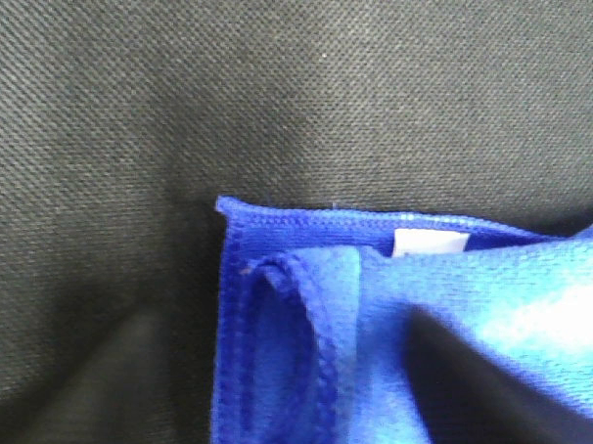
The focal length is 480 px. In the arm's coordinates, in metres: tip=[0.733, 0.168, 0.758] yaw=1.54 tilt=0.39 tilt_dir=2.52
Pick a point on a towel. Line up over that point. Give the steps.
Towel: pixel (407, 341)
Going straight down, the gripper lands at: (277, 340)
Gap right in the picture ≈ 0.031 m
Gap up in the picture ≈ 0.001 m
Picture right, in the arm's axes = (cos(yaw), sin(yaw)) = (cos(1.54), sin(1.54)) = (0.031, 1.000)
Picture up, in the arm's axes = (-sin(yaw), cos(yaw)) = (-1.000, 0.031)
Move = gap right × picture right + gap up × picture up = 0.031 × (0.031, 1.000) + 0.001 × (-1.000, 0.031) = (0.000, 0.031) m
Goal = tip + move = (0.733, 0.168) + (0.000, 0.031) = (0.733, 0.199) m
Length of the move = √(0.000² + 0.031²) = 0.031 m
Lined up already (within 0.02 m)? 0.031 ≥ 0.02, so no
